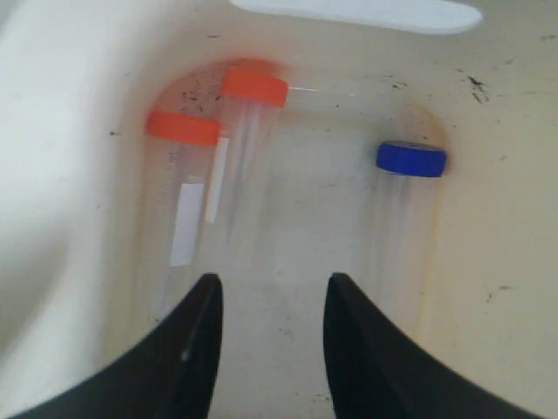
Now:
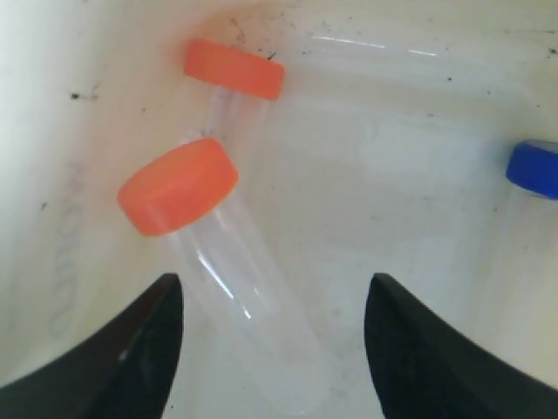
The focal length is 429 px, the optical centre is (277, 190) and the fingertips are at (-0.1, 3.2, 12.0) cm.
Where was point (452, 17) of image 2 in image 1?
[333, 68]
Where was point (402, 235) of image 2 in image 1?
[316, 212]
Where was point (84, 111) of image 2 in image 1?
[114, 143]
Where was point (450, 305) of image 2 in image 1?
[348, 256]
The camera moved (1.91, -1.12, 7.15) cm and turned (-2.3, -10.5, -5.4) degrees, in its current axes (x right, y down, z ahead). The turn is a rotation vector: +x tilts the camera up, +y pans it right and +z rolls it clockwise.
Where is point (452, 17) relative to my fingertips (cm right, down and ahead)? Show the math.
Match in image 1: (333, 68)
Lens distortion: small
Corrected for the turn = (333, 68) rotated by (2.3, 10.5, 5.4) degrees = (430, 53)
Parallax in y = 53 - 17 = 36 px
Pixels from centre = 53 - 190 = -137 px
Depth = (focal length * move down - pixels from centre * move ahead) / parallax = (429 * (-1.12) - (-137) * 7.15) / 36 = (-480.48 - (-979.55)) / 36 = 499.07 / 36 = 13.9 cm
Right of the camera = (x - centre x) * depth / focal length = (452 - 277) * 13.9 / 429 = 5.7 cm
Down from the camera = (y - centre y) * depth / focal length = (17 - 190) * 13.9 / 429 = -5.6 cm
From the fingertips = (right, down, depth) - fingertips = (5.7, -5.6, 13.9) - (-0.1, 3.2, 12.0) = (5.8, -8.8, 1.9) cm
Between the fingers? no
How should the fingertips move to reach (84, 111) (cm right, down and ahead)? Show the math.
Match in image 1: (114, 143)
Lens distortion: small
Corrected for the turn = (114, 143) rotated by (2.3, 10.5, 5.4) degrees = (204, 117)
Parallax in x = 204 - 84 = 120 px
Pixels from centre = 204 - 277 = -73 px
Depth = (focal length * move right - pixels from centre * move ahead) / parallax = (429 * 1.91 - (-73) * 7.15) / 120 = (819.39 - (-521.95)) / 120 = 1341.34 / 120 = 11.2 cm
Right of the camera = (x - centre x) * depth / focal length = (84 - 277) * 11.2 / 429 = -5.0 cm
Down from the camera = (y - centre y) * depth / focal length = (111 - 190) * 11.2 / 429 = -2.1 cm
From the fingertips = (right, down, depth) - fingertips = (-5.0, -2.1, 11.2) - (-0.1, 3.2, 12.0) = (-4.9, -5.3, -0.8) cm
Between the fingers? no
